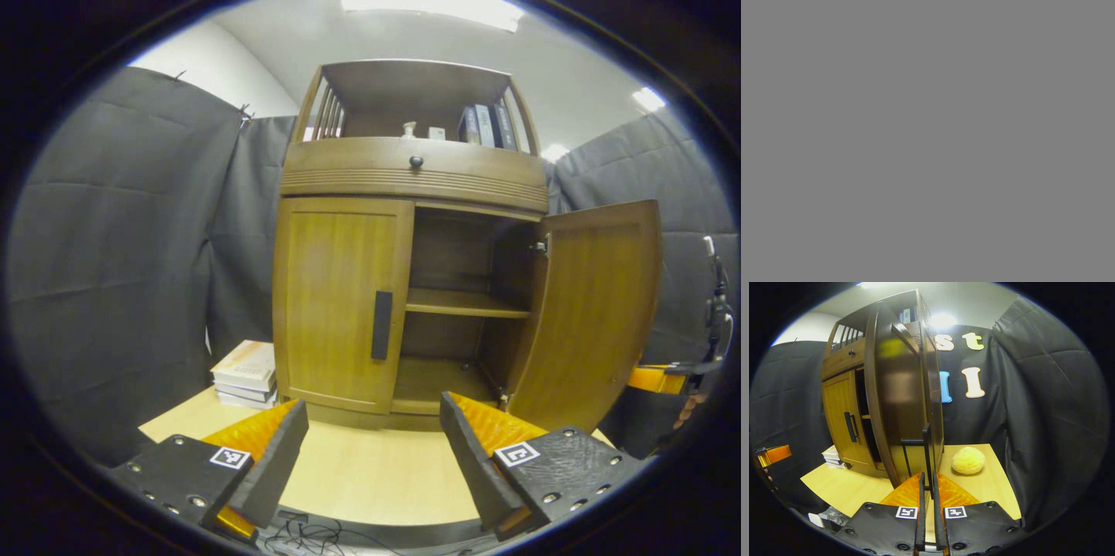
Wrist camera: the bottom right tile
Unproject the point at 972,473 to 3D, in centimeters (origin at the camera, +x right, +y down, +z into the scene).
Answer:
(20.1, 30.1, 52.3)

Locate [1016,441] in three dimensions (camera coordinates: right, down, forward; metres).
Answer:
(0.630, 0.181, 0.735)

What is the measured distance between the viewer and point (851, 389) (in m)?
0.40

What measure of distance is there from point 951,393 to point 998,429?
1.747ft

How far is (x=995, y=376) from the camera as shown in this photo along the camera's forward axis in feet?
2.97

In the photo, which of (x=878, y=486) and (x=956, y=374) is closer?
(x=878, y=486)

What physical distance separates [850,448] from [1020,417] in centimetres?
108.2

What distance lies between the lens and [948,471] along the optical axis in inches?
22.91

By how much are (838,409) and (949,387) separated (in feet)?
2.78

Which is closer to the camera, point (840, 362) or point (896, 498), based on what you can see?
point (896, 498)

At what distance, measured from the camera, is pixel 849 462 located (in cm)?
53.3

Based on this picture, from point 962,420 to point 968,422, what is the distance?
0.06 meters

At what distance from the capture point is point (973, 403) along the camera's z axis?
989 mm

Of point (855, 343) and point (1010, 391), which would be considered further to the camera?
point (1010, 391)

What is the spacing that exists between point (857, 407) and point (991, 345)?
123.4 cm

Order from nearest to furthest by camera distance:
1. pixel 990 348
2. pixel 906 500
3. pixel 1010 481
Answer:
1. pixel 906 500
2. pixel 1010 481
3. pixel 990 348

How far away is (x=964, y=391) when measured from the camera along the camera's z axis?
994 mm

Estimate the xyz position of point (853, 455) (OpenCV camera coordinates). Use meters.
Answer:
(-0.401, 0.211, 0.507)

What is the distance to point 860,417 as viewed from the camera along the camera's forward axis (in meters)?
0.43

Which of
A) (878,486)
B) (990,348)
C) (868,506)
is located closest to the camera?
(868,506)

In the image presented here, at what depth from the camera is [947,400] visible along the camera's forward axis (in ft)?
3.38

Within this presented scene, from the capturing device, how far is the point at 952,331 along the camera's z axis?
91.6cm

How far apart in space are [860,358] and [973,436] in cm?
102.9
